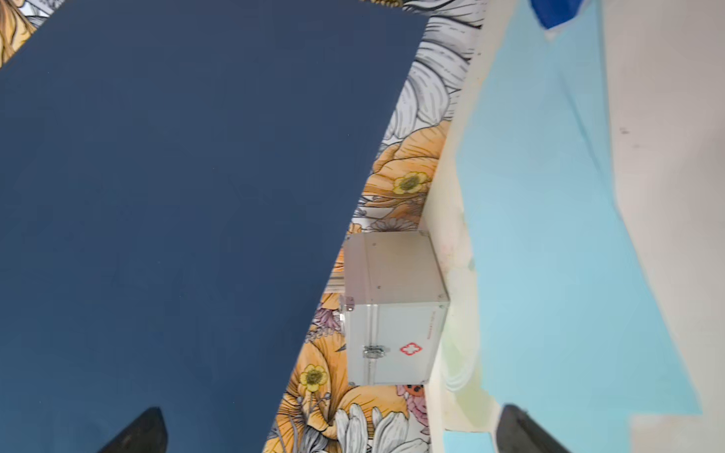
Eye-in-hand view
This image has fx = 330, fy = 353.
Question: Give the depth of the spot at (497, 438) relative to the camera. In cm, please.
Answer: 9.9

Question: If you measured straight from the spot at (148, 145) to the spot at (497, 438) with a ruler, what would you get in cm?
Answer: 17.4

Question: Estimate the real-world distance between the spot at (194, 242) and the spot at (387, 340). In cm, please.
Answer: 47.6

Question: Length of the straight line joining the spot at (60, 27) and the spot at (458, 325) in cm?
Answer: 47.7

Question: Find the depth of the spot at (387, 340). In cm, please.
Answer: 56.5

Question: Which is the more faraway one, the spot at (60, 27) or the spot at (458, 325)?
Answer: spot at (458, 325)

